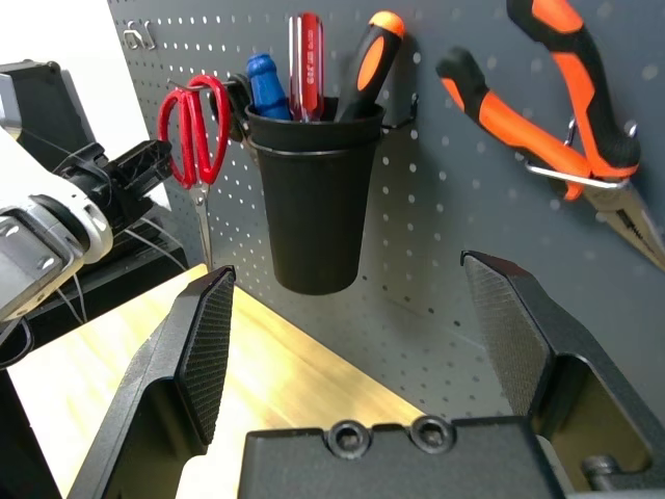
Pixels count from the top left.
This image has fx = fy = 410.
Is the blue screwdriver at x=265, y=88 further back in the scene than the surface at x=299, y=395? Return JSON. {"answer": false}
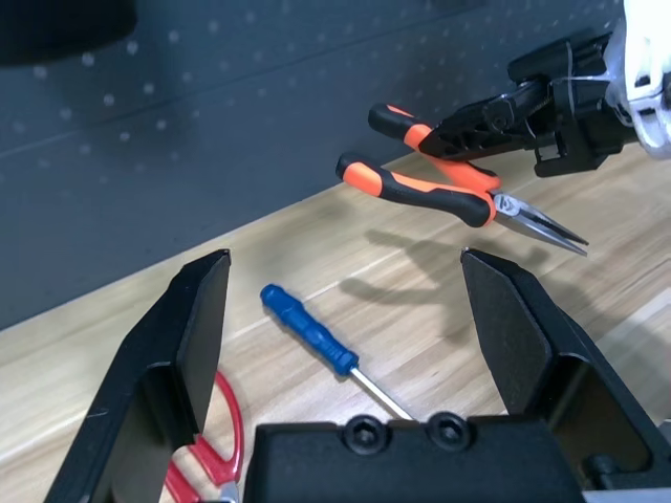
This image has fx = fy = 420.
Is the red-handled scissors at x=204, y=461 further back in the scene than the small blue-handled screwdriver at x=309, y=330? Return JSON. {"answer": false}
